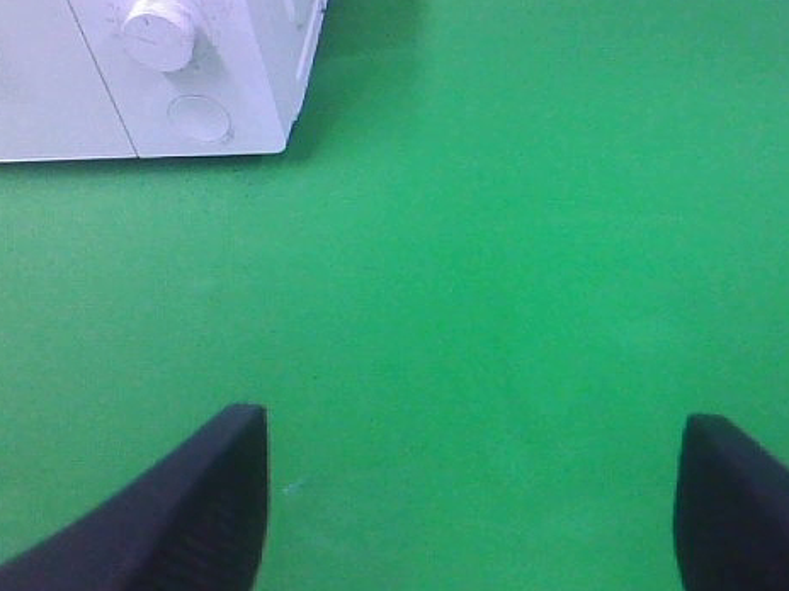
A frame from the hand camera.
1. To point the jaws dead-on at the microwave at (124, 9), how much should they move horizontally and vertically in the gripper's own frame? Roughly is fine. Answer in a sentence.
That's 18 cm left and 3 cm up.
2. Quick check: fingertips to the microwave at (124, 9), along the approach axis, how far? Roughly is fine. Answer in a sentence.
It's 37 cm.
